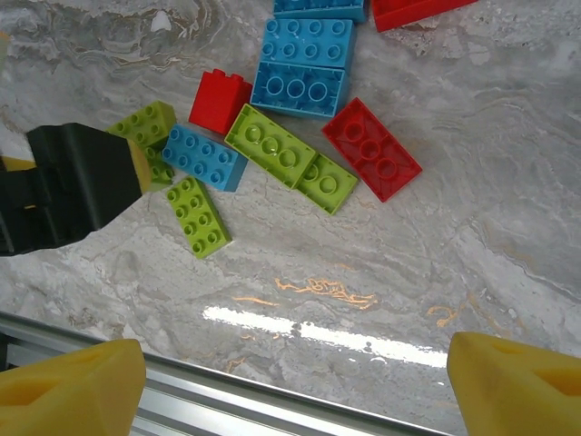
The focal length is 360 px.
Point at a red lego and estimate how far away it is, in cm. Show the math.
Location: (386, 167)
Endpoints: (339, 113), (402, 185)
Apparent span = √((402 − 339)² + (185 − 113)²) = 96 px
Physical span ≈ 6.2 cm
Distance = focal length × physical span ÷ apparent span = 360 × 6.2 ÷ 96 = 23.2 cm
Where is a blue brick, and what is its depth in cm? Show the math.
Location: (214, 163)
Endpoints: (167, 141), (241, 176)
Apparent span = √((241 − 167)² + (176 − 141)²) = 82 px
Physical span ≈ 6.7 cm
Distance = focal length × physical span ÷ apparent span = 360 × 6.7 ÷ 82 = 29.4 cm
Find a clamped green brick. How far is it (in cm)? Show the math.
Location: (206, 233)
Endpoints: (179, 183), (214, 249)
Apparent span = √((214 − 179)² + (249 − 183)²) = 75 px
Physical span ≈ 6.1 cm
Distance = focal length × physical span ÷ apparent span = 360 × 6.1 ÷ 75 = 29.3 cm
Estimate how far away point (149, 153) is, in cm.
28.7
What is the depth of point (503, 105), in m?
0.221
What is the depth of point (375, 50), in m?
0.247
